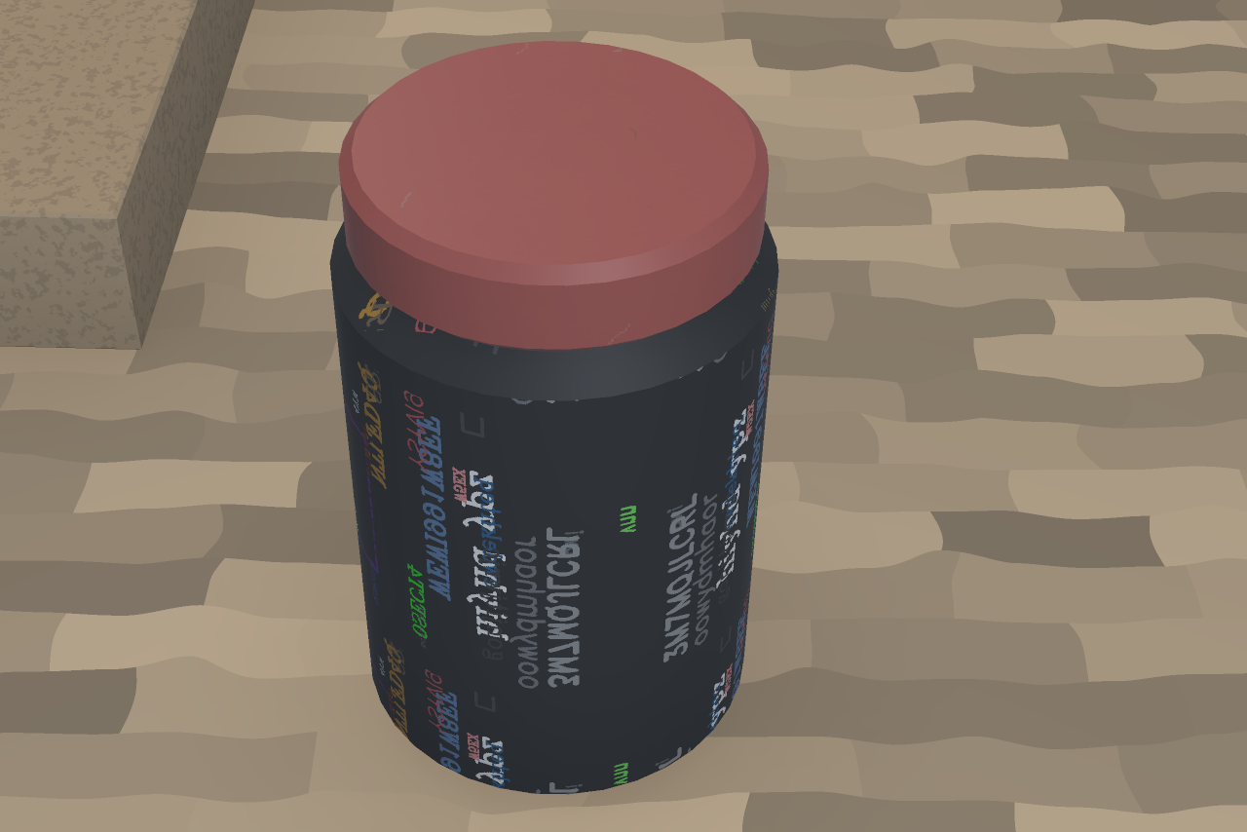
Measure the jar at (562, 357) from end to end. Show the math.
Real span ~ 12.4 cm
Endpoints: (532, 42), (605, 788)
Span in the image = sqrt((605 - 532)**2 + (788 - 42)**2) = 750 px
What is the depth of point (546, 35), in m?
0.524
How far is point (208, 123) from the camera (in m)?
0.479
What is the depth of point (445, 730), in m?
0.320
